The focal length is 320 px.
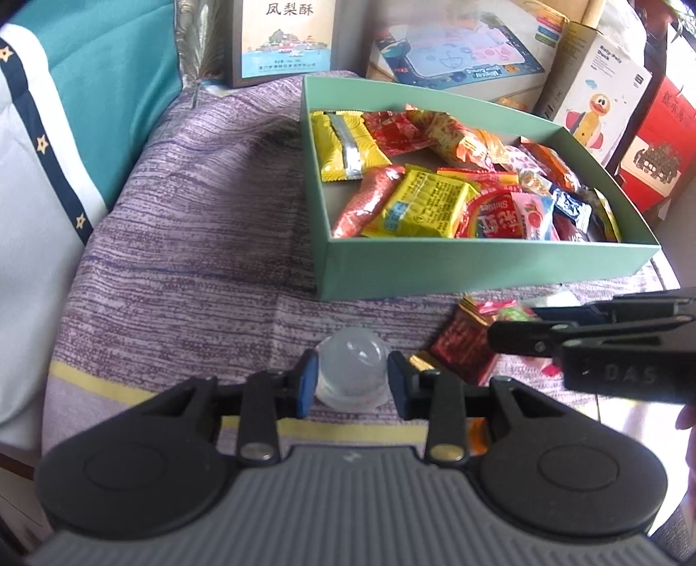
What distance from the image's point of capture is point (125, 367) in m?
0.155

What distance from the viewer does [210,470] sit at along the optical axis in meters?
0.050

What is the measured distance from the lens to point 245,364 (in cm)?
17.1

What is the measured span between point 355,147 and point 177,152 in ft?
0.566

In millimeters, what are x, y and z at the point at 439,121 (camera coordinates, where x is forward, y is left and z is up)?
(296, -90, 162)

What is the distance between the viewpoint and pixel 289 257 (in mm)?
220

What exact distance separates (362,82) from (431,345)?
0.911 feet

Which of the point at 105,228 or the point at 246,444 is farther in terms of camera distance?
the point at 105,228

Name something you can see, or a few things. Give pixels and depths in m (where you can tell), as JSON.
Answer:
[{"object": "clear jelly cup", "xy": [351, 370]}, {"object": "green box", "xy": [479, 270], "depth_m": 0.203}, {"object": "red foil packet", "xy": [466, 348], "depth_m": 0.187}]

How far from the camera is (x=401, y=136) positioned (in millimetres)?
306

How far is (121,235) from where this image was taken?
0.204 metres

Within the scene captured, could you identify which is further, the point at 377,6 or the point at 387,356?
the point at 377,6

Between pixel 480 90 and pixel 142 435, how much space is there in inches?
23.28

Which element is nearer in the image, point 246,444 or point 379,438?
point 246,444

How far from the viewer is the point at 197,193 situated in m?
0.236

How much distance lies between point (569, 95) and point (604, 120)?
0.285 feet

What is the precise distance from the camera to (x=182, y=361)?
0.165 meters

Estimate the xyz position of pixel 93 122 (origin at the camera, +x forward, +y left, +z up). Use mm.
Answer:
(205, 242, 148)
